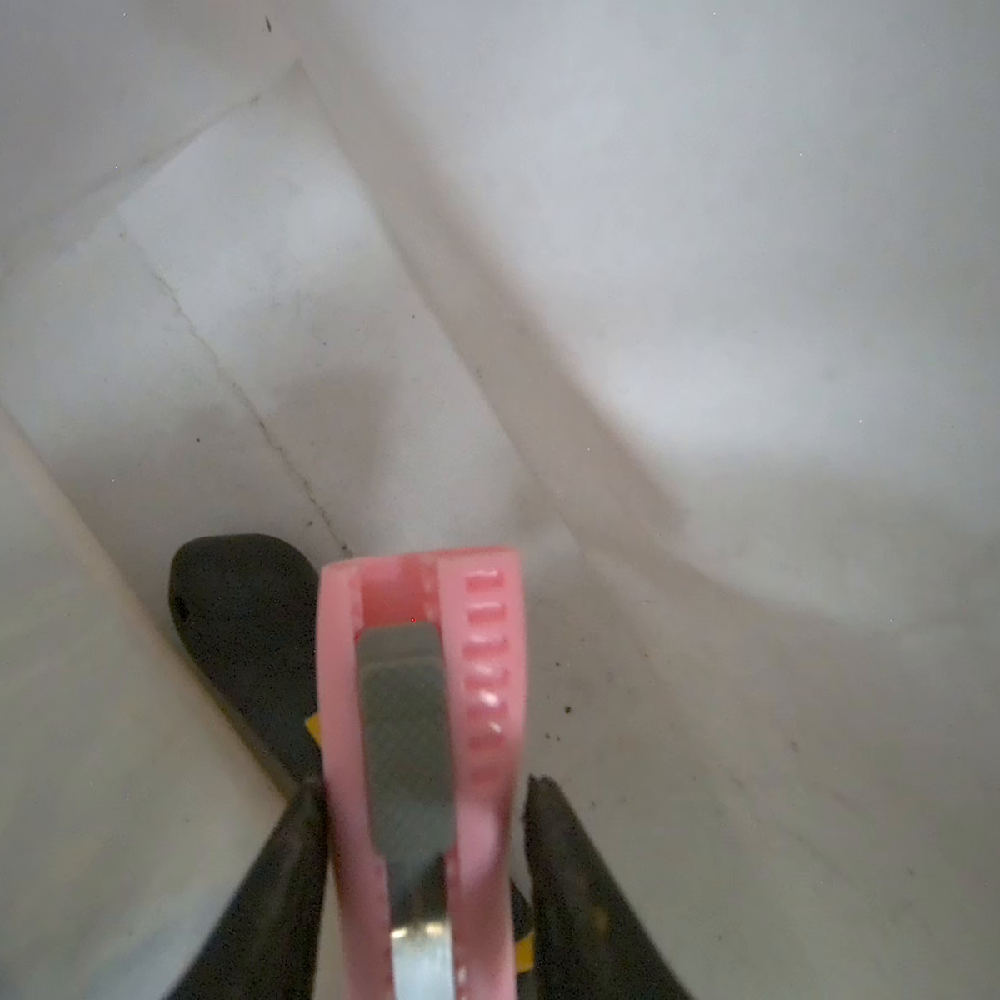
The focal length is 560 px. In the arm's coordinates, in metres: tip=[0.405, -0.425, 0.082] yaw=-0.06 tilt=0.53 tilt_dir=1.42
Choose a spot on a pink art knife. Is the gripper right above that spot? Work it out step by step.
Pink art knife: at (488, 639)
Spot straight below the gripper: (419, 807)
Gap right in the picture ≈ 0.010 m
Gap up in the picture ≈ 0.029 m
Picture right, in the arm's axes = (cos(yaw), sin(yaw)) = (cos(-0.06), sin(-0.06)) = (0.998, -0.060)
Picture up, in the arm's axes = (-sin(yaw), cos(yaw)) = (0.060, 0.998)
Move = gap right × picture right + gap up × picture up = 0.010 × (0.998, -0.060) + 0.029 × (0.060, 0.998) = (0.012, 0.028) m
New position = tip + move = (0.405, -0.425) + (0.012, 0.028) = (0.417, -0.397) m
Distance to move = √(0.012² + 0.028²) = 0.030 m
Lined up (within 0.02 m)? 0.030 ≥ 0.02, so no
